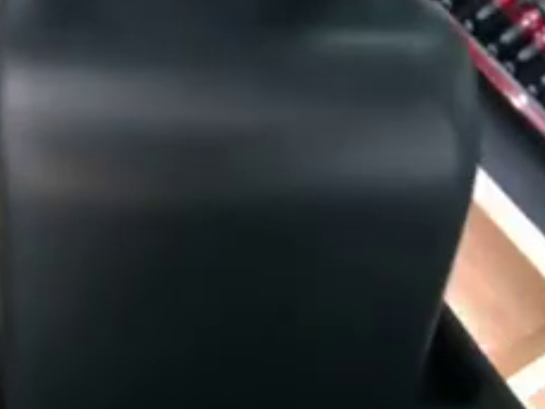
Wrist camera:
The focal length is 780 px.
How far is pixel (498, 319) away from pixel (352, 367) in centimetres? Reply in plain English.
Straight line: 68.5 cm.
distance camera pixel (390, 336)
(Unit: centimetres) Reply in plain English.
6.5 cm.
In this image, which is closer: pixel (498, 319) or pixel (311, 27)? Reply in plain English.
Pixel (311, 27) is nearer.
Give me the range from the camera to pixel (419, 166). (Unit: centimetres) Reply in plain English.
I'd say 6.0 cm.
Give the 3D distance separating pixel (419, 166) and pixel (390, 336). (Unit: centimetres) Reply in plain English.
About 1.5 cm.
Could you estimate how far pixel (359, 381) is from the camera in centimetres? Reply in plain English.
Pixel (359, 381) sits about 6.7 cm away.
